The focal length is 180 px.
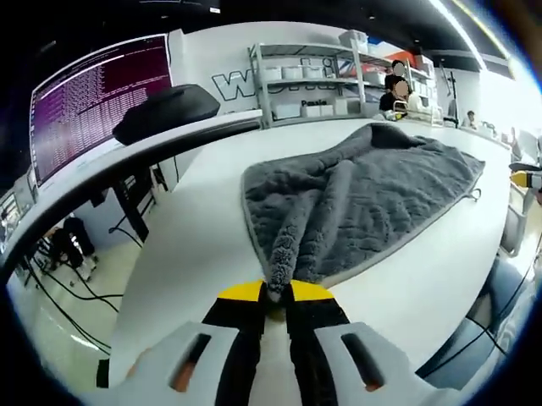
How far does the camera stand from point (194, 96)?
11.2 cm

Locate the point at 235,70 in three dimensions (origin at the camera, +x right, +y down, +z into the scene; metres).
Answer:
(-0.607, -2.027, 2.150)

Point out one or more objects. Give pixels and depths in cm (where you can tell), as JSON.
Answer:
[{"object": "chair", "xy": [513, 227]}, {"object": "white table", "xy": [194, 245], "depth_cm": 18.6}, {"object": "grey fluffy towel", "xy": [373, 190], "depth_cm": 20.4}]

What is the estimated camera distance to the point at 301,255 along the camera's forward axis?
141mm

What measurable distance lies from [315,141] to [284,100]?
2464mm

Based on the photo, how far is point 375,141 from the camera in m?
0.345

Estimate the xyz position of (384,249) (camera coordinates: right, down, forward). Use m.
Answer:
(0.096, 0.041, 0.133)

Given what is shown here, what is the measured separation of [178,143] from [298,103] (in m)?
3.028

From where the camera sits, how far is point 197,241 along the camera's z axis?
0.192 meters

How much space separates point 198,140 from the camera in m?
0.117

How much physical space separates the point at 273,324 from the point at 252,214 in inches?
5.17

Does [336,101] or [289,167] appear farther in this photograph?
[336,101]

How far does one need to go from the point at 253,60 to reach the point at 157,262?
2.992 metres

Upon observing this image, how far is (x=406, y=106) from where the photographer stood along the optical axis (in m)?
1.112

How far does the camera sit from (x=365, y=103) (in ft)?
7.263

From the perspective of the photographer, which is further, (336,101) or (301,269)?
(336,101)

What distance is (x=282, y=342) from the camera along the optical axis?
0.284ft

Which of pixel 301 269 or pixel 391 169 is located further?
pixel 391 169
